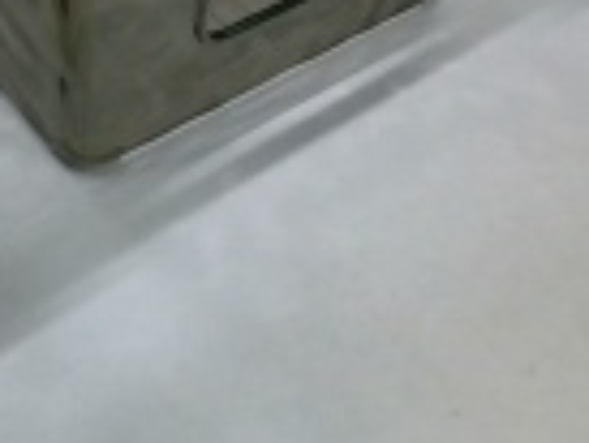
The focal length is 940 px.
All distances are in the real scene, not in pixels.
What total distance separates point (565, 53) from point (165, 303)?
16.7 cm

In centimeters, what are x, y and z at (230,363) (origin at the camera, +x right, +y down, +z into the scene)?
(-1.6, 3.3, 21.9)

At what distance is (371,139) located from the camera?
272mm

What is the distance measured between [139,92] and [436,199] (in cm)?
8.8

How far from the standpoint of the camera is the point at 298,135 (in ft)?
0.877

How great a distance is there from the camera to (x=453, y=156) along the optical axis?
275mm

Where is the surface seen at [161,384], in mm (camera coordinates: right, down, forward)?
(-31, 37, 212)

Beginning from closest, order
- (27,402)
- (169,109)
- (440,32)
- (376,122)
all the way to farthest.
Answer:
1. (27,402)
2. (169,109)
3. (376,122)
4. (440,32)

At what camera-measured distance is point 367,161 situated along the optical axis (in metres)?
0.267

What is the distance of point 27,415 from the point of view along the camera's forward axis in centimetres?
20.1

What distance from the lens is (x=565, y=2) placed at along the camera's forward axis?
1.086ft

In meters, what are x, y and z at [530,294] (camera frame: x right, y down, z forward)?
(0.062, 0.019, 0.250)

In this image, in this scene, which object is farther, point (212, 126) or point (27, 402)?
point (212, 126)

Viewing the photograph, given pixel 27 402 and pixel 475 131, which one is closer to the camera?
pixel 27 402

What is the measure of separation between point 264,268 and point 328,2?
3.19 inches

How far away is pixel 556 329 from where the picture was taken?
0.245 metres

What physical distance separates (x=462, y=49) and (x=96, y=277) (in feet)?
0.482

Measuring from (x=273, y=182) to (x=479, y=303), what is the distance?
6.3 centimetres

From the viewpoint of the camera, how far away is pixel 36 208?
0.767 feet

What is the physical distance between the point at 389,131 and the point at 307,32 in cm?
3.7

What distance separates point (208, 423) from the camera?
209 millimetres

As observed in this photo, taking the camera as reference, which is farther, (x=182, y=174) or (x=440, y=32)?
(x=440, y=32)

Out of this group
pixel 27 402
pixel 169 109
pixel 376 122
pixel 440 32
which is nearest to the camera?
pixel 27 402
